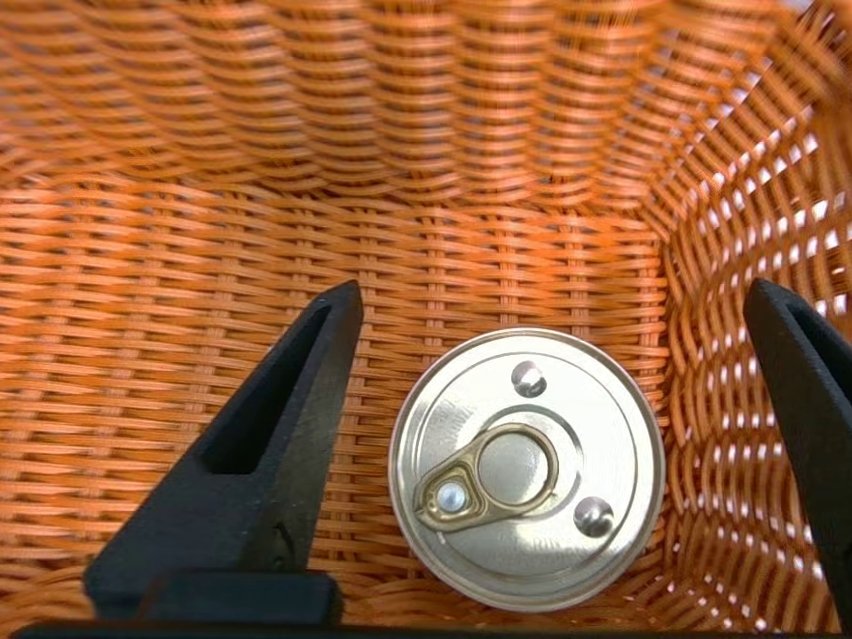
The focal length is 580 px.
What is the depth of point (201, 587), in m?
0.07
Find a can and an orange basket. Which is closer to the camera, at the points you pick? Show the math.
Can: at (526, 442), depth ≈ 14.5 cm
Orange basket: at (550, 162), depth ≈ 18.7 cm
Compare the depths: 14.5 < 18.7
Closer: can
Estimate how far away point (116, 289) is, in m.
0.18
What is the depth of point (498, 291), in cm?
19.2
